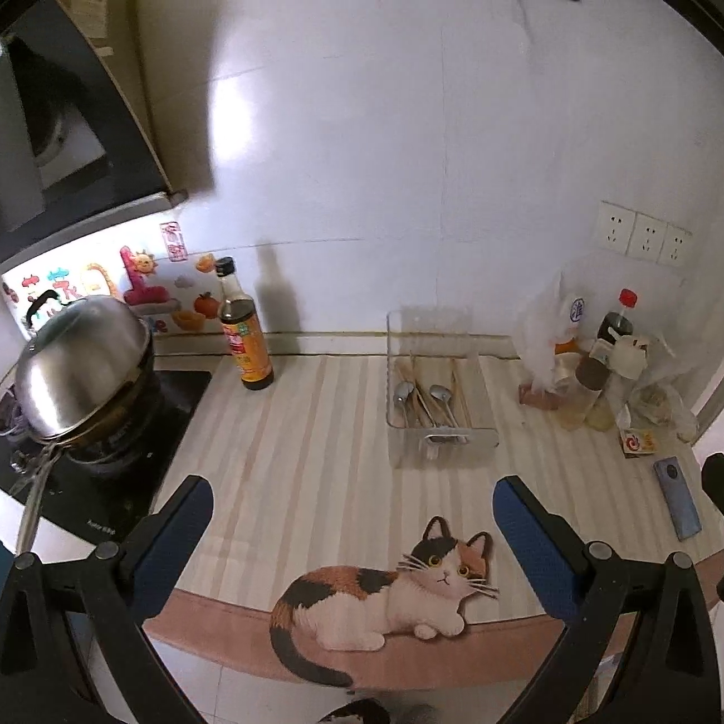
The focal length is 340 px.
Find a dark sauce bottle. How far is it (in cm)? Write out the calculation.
Pixel: (244, 340)
Edges: (222, 329), (259, 318)
Apparent span = √((259 − 222)² + (329 − 318)²) = 39 px
True span ≈ 6.1 cm
Depth = focal length × true span ÷ apparent span = 340 × 6.1 ÷ 39 = 53.2 cm
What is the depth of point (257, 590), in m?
0.352
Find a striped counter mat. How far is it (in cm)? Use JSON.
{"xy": [304, 446], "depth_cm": 51.1}
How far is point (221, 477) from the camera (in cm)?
47.4
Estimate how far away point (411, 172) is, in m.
0.419
